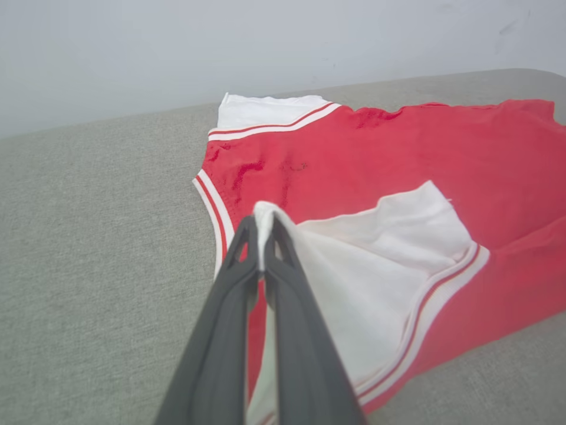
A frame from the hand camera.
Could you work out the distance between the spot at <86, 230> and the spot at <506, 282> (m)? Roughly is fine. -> about 0.33 m
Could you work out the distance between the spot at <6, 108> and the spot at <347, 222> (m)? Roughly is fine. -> about 0.59 m
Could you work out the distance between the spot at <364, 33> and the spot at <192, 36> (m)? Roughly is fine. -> about 0.33 m
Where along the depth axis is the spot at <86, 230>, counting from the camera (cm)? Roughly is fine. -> about 23 cm
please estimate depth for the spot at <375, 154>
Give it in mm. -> about 309 mm
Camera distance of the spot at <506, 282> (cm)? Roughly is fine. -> about 21 cm
